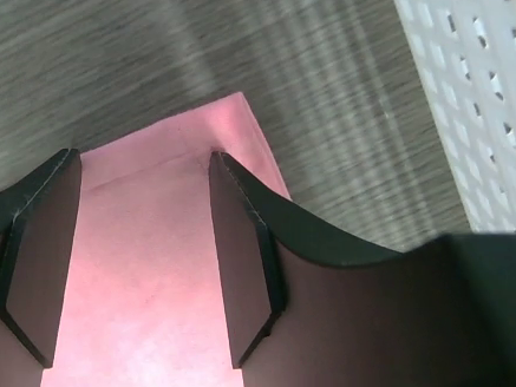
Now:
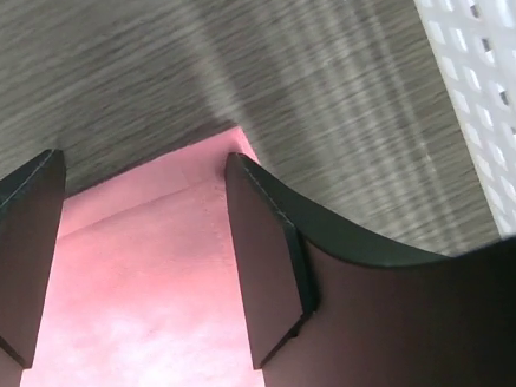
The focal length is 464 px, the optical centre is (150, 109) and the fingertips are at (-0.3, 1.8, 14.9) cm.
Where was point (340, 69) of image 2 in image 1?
[299, 20]
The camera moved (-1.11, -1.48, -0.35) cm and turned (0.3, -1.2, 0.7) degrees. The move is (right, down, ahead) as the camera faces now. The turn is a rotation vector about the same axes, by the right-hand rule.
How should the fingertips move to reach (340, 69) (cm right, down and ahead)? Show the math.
Same point in image 1: (299, 20)
Lens distortion: small
With the camera's turn undone = (299, 20) rotated by (-0.3, 1.2, -0.7) degrees = (309, 20)
Shift in y = 20 - 69 = -49 px
Pixels from centre = 20 - 109 = -89 px
Depth = (focal length · move down - pixels from centre · move ahead) / shift = (464 · (-1.48) - (-89) · (-0.35)) / (-49) = (-686.72 - 31.15) / (-49) = -717.87 / (-49) = 14.7 cm
Right of the camera = (x - centre x) · depth / focal length = (340 - 150) · 14.7 / 464 = 6.0 cm
Down from the camera = (y - centre y) · depth / focal length = (69 - 109) · 14.7 / 464 = -1.3 cm
From the fingertips = (right, down, depth) - fingertips = (6.0, -1.3, 14.7) - (-0.3, 1.8, 14.9) = (6.3, -3.1, -0.2) cm
Would the fingertips close on that exact spot? no
